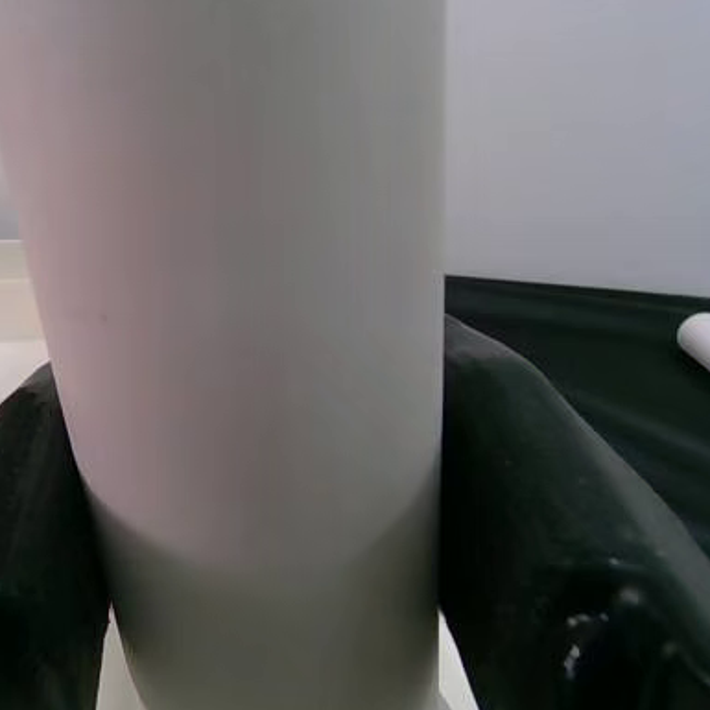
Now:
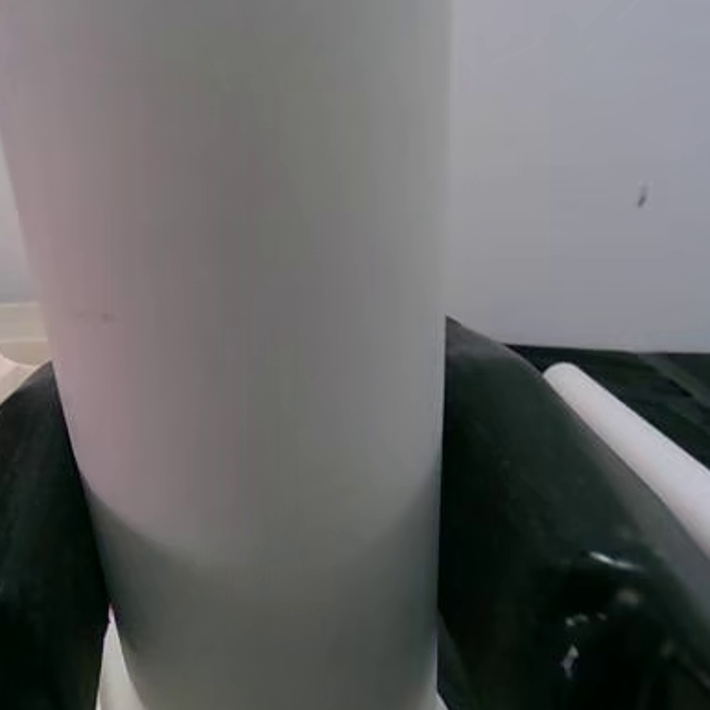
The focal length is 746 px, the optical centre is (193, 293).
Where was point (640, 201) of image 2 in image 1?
out of view
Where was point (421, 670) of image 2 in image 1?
on the gripper
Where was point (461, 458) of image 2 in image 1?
on the gripper
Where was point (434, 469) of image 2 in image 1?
on the gripper
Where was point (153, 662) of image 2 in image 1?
on the gripper
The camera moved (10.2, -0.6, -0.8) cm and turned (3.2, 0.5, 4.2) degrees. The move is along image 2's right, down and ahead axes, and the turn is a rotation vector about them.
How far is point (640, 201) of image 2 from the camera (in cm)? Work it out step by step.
In image 1: out of view, so can't triangulate
Depth ~ 41.2 cm
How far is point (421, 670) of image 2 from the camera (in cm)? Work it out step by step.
In image 1: it moves with the camera, so can't triangulate
Depth ~ 7.4 cm
